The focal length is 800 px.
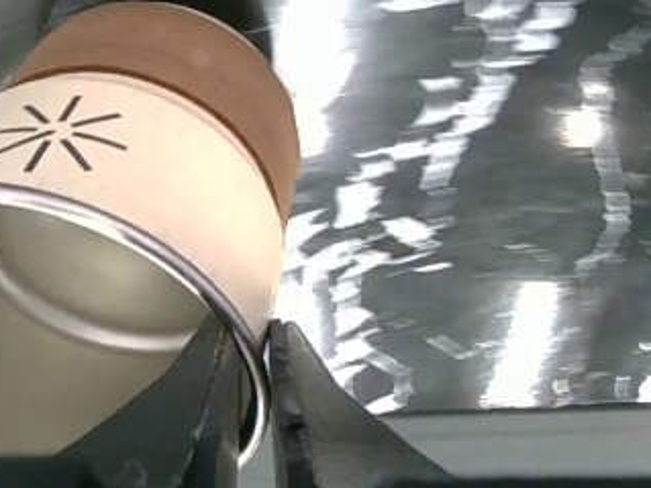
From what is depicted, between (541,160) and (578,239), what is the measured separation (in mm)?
34

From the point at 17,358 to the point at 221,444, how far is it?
80 millimetres

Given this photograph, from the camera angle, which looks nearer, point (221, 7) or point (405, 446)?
point (405, 446)

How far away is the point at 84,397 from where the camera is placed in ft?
0.549

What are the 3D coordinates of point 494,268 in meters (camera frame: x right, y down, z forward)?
(0.053, 0.008, 0.258)

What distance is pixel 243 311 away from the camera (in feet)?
0.415

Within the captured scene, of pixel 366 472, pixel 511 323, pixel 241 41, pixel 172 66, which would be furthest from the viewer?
pixel 511 323

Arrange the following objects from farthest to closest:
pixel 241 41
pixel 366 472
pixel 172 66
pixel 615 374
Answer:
pixel 615 374 → pixel 241 41 → pixel 172 66 → pixel 366 472

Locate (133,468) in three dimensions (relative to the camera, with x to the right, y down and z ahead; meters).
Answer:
(-0.019, 0.022, 0.076)

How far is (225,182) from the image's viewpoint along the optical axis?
13.7cm

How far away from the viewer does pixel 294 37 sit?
0.205 meters

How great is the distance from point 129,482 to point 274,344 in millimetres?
61

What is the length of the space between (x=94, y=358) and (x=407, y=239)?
10.9 cm

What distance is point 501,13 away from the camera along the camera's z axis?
0.685ft

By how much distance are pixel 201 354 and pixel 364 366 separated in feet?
0.529

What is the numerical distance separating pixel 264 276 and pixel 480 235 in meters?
0.124

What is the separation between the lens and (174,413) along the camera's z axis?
94 millimetres

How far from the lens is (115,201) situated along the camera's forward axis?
0.379 ft

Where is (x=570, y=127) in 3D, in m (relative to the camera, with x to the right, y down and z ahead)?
(0.069, -0.033, 0.231)

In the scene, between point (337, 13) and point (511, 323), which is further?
point (511, 323)

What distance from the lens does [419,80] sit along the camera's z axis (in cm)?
21.7

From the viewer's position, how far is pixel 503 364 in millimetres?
283

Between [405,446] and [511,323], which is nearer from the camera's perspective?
[405,446]
